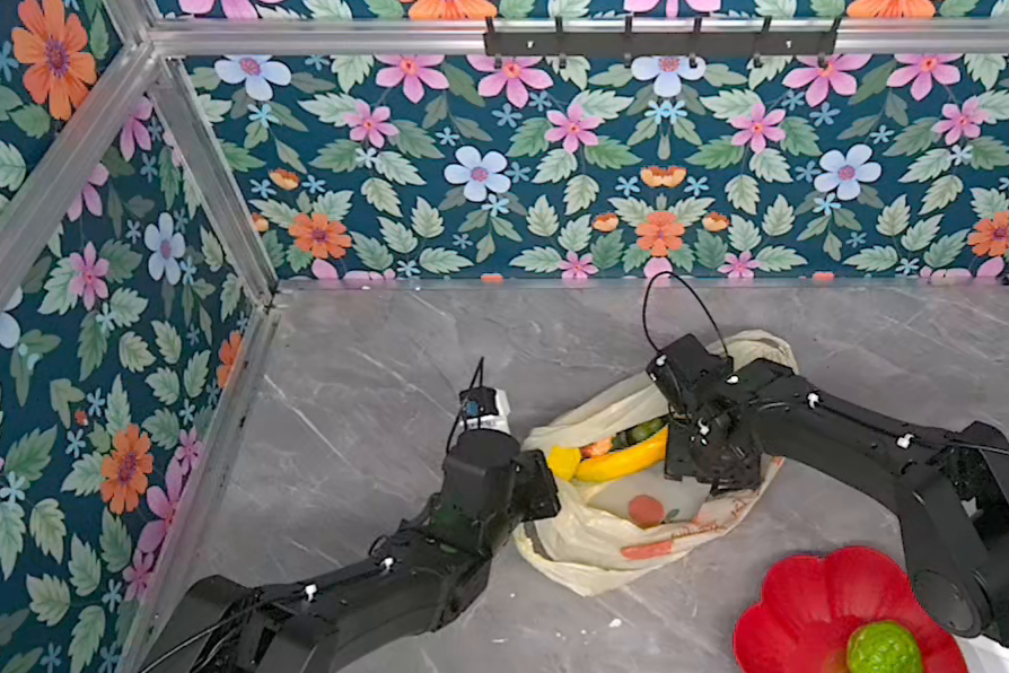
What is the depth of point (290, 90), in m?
1.018
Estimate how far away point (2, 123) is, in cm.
76.1
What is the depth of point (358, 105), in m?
1.035
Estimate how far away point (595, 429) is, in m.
0.940
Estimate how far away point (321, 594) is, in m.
0.529
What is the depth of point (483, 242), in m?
1.217
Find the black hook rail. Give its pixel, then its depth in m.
(769, 40), 0.936 m
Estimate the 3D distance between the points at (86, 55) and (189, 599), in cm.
68.6
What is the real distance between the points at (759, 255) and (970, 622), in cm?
74.6
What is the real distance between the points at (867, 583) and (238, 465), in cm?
77.3
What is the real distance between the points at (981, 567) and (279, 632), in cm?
45.0
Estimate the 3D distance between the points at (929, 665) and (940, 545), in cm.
36.9
